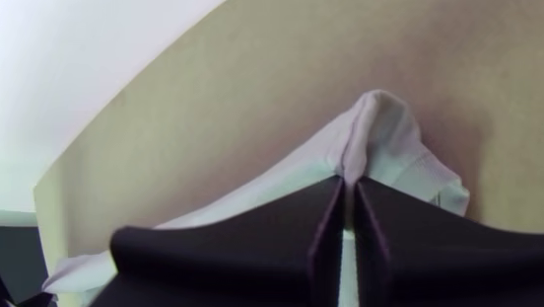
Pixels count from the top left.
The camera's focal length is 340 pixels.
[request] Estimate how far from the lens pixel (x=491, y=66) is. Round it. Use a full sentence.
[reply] Pixel (x=491, y=66) lies at roughly 14 cm from the camera.
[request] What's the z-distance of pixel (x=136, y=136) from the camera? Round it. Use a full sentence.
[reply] Pixel (x=136, y=136) is at a depth of 34 cm.
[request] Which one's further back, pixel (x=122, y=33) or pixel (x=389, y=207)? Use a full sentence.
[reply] In terms of distance to the camera, between pixel (x=122, y=33) and pixel (x=389, y=207) the larger belongs to pixel (x=122, y=33).
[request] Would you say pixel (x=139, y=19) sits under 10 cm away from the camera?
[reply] Nope
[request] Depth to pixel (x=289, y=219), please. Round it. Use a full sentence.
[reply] From the lens, pixel (x=289, y=219) is about 7 cm away.
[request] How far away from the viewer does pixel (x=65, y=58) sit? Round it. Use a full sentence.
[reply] Looking through the camera, pixel (x=65, y=58) is about 32 cm away.
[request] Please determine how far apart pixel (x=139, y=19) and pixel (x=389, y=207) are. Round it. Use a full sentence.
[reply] The Euclidean distance from pixel (x=139, y=19) to pixel (x=389, y=207) measures 30 cm.
